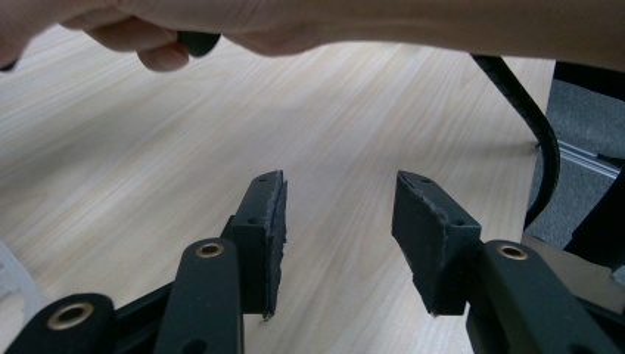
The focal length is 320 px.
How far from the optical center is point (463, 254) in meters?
0.074

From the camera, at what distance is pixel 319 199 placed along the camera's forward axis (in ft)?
0.616

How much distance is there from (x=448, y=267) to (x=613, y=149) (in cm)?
146.7

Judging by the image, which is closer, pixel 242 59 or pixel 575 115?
pixel 242 59

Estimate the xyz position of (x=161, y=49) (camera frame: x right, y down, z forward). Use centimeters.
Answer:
(-6.5, -5.5, 13.7)

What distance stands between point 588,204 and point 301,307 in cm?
116.8

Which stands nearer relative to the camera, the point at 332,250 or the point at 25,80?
the point at 332,250

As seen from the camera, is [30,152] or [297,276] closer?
[297,276]

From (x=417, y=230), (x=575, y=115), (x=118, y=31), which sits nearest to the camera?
(x=417, y=230)

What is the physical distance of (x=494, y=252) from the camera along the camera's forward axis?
68 mm

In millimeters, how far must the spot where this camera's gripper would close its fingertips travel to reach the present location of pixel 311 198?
76

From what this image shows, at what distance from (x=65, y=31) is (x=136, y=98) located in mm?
117

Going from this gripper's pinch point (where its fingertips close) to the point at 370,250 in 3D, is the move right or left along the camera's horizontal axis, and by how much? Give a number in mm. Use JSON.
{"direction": "right", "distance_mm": 21}

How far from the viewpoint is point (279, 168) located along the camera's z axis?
20.0 centimetres

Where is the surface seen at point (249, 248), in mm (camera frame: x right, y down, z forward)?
(-15, 17, 74)

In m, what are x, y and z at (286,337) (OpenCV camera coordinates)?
(-0.012, 0.071, 0.142)

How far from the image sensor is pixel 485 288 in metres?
0.066

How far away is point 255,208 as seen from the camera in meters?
0.081

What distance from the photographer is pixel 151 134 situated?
20.9 cm

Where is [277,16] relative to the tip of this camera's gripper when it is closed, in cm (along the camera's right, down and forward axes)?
(-2.2, -6.5, 0.1)

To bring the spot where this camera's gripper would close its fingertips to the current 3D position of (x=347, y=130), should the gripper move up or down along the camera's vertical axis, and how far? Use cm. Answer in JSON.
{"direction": "up", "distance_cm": 4.0}

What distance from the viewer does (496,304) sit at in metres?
0.060

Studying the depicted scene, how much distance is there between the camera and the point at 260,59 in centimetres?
26.8

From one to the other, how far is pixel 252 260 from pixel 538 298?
57mm

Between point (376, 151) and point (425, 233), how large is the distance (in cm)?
13.7

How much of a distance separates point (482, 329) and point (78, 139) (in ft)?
0.775

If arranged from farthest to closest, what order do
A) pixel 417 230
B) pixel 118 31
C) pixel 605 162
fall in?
pixel 605 162 > pixel 118 31 > pixel 417 230
